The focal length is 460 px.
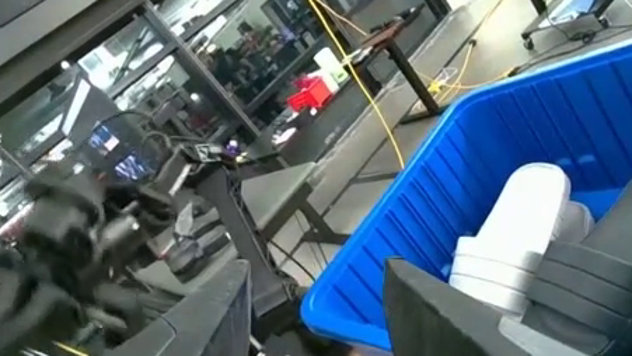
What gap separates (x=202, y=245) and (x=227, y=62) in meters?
3.276

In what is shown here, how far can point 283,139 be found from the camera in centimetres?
256.0

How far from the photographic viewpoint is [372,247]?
0.582 m

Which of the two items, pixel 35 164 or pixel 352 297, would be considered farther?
pixel 35 164

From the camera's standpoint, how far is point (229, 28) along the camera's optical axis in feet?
13.580

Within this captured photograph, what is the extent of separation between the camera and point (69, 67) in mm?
3379

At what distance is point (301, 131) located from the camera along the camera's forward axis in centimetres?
258.3

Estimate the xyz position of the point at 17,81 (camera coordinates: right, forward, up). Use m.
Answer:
(-2.125, 3.100, 0.686)

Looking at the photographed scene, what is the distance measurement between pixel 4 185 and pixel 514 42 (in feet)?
12.904

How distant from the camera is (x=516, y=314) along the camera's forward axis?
0.499 meters

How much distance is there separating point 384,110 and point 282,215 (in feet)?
10.808

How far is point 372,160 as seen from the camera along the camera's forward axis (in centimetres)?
363.2

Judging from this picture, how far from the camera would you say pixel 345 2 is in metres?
4.997

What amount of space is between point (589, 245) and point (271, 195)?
825 millimetres

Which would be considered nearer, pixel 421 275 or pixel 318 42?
pixel 421 275

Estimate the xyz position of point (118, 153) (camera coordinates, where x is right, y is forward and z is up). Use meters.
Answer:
(-0.511, 1.143, 0.063)

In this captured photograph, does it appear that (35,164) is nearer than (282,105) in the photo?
Yes
